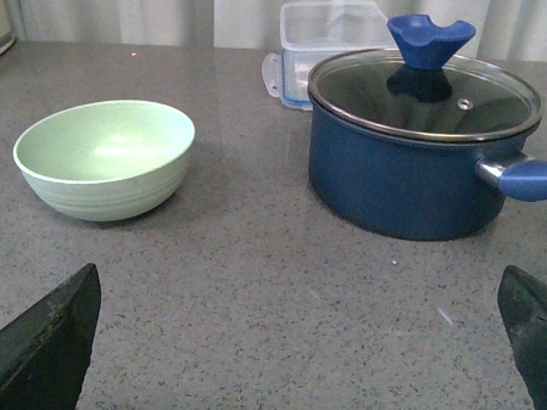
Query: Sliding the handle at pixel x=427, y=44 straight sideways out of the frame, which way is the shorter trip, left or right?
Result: Right
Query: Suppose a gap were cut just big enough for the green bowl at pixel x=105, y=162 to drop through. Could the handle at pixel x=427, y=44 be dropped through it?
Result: Yes
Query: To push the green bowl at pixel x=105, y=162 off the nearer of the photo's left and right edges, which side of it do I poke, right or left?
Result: Right
